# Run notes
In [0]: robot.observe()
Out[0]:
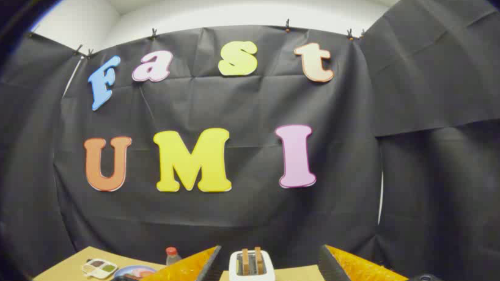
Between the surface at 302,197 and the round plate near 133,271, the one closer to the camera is the round plate near 133,271.
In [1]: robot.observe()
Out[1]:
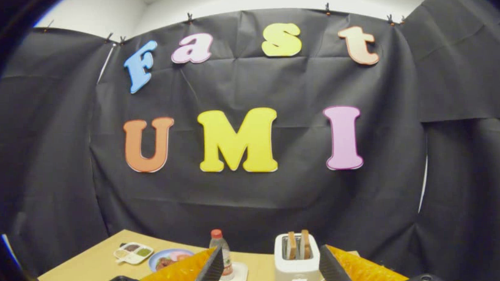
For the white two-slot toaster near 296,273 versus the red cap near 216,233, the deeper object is the red cap.
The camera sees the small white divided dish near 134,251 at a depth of 22.7 inches.
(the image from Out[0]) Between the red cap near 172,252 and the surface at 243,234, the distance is 15.4 inches.
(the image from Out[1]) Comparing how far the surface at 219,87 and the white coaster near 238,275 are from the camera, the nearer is the white coaster near 238,275.
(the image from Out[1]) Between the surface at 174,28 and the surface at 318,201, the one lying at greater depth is the surface at 174,28.
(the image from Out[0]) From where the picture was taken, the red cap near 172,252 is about 17.5 inches away.
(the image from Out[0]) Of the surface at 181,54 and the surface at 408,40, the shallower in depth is the surface at 408,40.
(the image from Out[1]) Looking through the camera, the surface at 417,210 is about 24.8 inches away.
